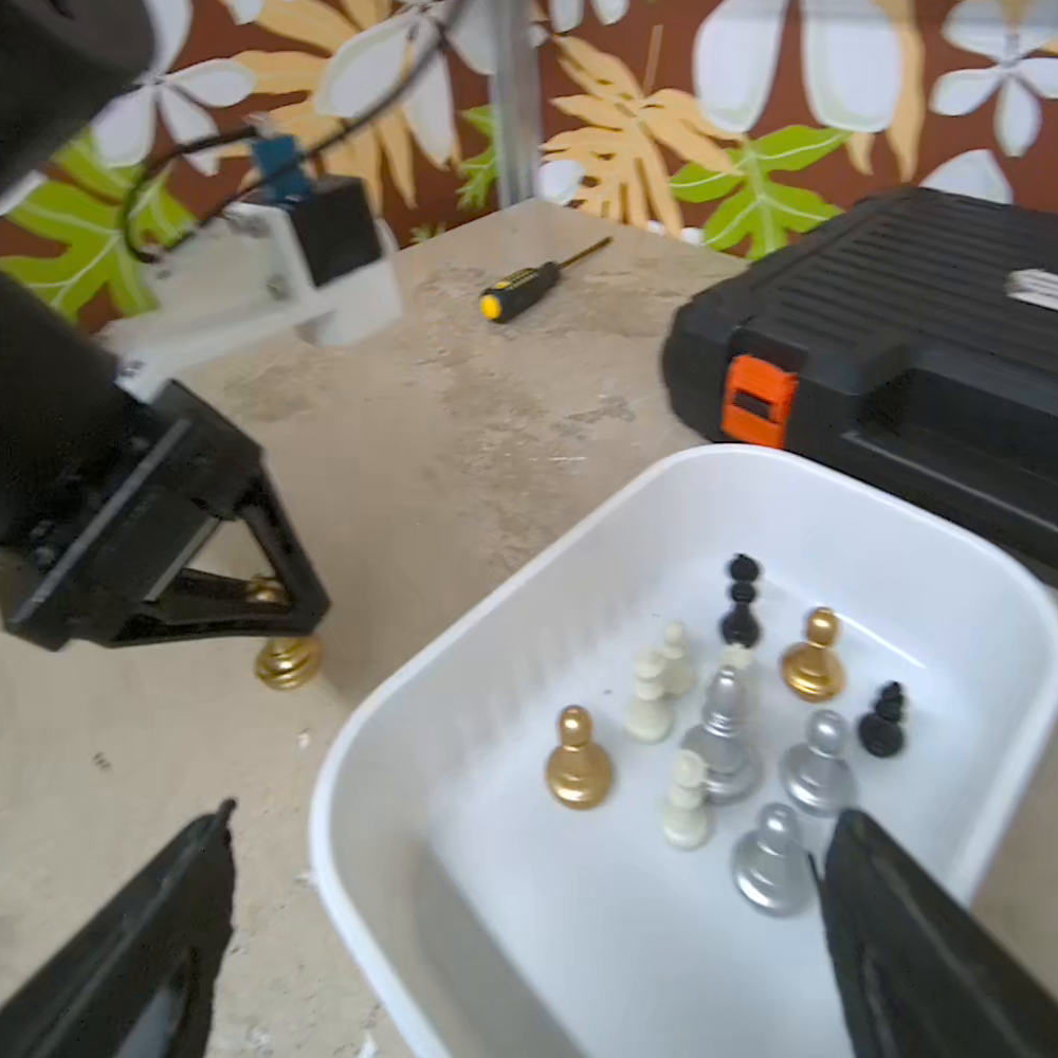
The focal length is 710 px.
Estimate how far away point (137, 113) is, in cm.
57.5
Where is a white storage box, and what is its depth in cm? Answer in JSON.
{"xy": [561, 948], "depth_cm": 23.7}
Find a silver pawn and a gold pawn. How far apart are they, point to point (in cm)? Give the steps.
Silver pawn: at (815, 768), depth ≈ 26.4 cm
Gold pawn: at (581, 768), depth ≈ 26.8 cm
Offset in the image plane ≈ 8.6 cm
Depth offset = 26.8 - 26.4 = 0.4 cm
Distance = sqrt(offset in the image plane^2 + depth offset^2) = sqrt(8.6^2 + 0.4^2) = 8.6 cm
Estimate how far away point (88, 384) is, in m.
0.186
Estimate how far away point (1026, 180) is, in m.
0.499
